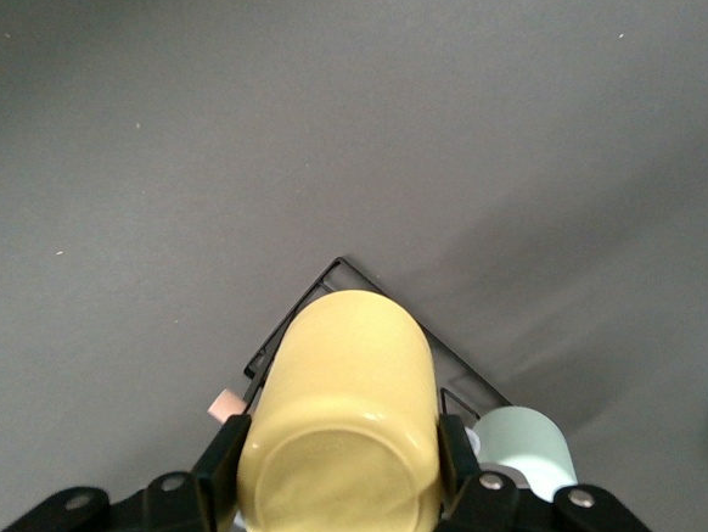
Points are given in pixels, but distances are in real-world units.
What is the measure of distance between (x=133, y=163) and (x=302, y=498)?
333mm

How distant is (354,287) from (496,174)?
0.149 metres

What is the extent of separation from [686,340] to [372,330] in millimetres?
363

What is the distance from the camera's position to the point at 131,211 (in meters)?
0.391

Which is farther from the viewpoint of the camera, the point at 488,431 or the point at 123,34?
the point at 123,34

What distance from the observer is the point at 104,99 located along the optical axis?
37.5 cm

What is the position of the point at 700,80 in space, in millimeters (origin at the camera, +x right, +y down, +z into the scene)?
(270, -144, 360)

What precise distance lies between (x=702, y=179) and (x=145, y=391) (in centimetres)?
50.7

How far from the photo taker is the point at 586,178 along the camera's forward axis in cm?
37.7

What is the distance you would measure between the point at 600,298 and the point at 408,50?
0.259 metres

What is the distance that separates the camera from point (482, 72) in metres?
0.364

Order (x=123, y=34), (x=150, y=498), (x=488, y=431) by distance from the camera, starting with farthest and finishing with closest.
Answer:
(x=123, y=34) > (x=488, y=431) > (x=150, y=498)

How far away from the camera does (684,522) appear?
0.434 meters

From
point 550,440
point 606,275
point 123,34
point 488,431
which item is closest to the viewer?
point 550,440

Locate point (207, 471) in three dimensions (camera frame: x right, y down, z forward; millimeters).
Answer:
(-38, 54, 123)

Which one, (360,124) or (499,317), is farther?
(499,317)

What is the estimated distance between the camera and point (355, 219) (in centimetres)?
38.8

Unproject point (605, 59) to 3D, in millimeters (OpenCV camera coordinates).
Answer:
(194, -160, 360)

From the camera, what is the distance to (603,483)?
42.8 cm

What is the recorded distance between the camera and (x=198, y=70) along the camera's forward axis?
1.211 ft

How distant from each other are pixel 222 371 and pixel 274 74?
0.252m

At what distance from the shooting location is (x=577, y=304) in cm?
39.7
